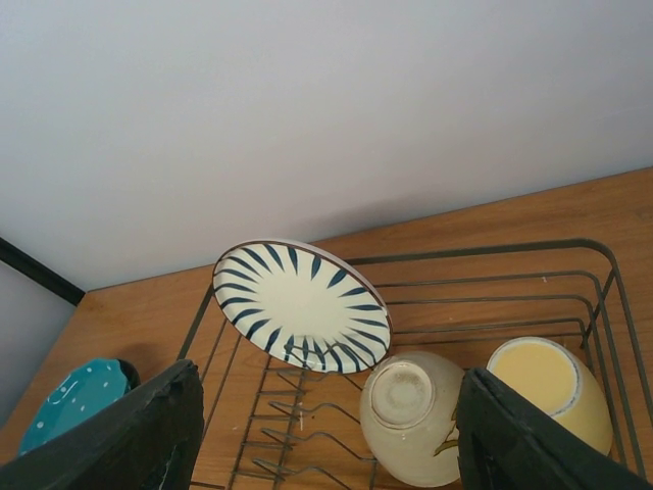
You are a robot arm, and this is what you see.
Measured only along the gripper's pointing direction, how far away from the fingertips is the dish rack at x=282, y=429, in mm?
236 millimetres

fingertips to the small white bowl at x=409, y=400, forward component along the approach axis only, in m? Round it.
0.16 metres

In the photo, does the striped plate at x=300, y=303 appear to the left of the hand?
yes

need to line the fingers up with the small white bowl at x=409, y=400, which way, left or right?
right

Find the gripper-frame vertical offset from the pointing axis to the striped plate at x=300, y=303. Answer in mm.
down by 178 millimetres

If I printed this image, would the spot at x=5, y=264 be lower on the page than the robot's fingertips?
no

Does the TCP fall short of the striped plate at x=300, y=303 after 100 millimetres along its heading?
yes

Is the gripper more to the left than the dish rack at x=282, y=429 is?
no

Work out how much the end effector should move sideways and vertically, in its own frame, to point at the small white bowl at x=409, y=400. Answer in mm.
right by 66 millimetres, then down by 197 millimetres

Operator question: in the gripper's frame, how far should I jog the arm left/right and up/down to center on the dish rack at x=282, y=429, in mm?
left by 56 millimetres, then down by 330 millimetres

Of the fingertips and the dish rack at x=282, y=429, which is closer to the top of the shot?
the fingertips

